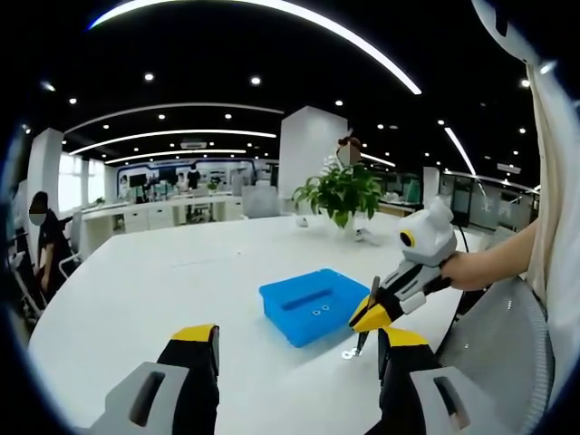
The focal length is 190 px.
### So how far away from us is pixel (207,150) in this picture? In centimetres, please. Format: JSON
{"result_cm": 451.0}

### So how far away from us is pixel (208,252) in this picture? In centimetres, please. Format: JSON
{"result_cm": 61.1}

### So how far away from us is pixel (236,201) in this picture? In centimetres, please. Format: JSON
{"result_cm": 259.4}

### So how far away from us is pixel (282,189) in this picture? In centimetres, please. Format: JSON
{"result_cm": 376.8}

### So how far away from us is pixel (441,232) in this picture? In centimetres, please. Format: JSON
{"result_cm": 19.1}

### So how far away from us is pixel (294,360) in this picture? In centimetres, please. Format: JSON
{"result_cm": 22.9}

